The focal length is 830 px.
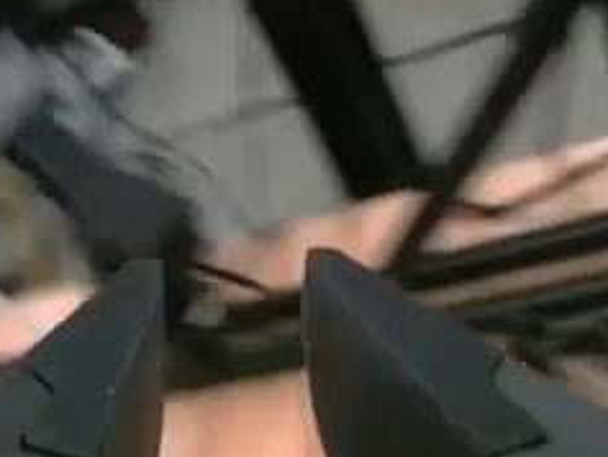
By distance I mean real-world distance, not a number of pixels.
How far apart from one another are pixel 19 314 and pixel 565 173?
0.54 metres

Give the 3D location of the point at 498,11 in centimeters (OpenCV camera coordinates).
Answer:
(57.9, -66.1, 260.1)

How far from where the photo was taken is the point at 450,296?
62.0 cm

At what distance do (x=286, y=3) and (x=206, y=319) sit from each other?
1.350ft

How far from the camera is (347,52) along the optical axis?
3.242 feet

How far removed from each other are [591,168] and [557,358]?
0.675 ft

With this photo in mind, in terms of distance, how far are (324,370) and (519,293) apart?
1.673ft

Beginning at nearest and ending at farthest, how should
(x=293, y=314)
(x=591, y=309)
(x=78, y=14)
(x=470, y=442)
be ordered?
(x=470, y=442)
(x=591, y=309)
(x=293, y=314)
(x=78, y=14)

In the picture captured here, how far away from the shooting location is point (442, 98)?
7.798 feet

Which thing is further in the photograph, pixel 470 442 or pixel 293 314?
pixel 293 314

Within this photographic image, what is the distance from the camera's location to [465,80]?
240.2cm

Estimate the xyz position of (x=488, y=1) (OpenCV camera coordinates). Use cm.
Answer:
(57.0, -71.8, 269.1)

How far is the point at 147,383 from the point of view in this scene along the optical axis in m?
0.08

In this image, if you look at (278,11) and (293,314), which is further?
(278,11)

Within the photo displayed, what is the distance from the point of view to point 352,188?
106.4 cm

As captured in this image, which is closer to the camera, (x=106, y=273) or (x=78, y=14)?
(x=106, y=273)

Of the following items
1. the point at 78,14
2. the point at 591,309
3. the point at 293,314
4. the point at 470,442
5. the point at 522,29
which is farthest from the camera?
the point at 78,14

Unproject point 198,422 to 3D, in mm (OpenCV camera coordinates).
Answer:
(-81, 145, 634)

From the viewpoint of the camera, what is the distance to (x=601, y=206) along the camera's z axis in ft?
2.10

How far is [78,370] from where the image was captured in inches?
2.78

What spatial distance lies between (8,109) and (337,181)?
56.0cm

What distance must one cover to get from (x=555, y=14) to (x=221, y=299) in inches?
13.89

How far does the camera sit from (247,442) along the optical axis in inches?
23.61
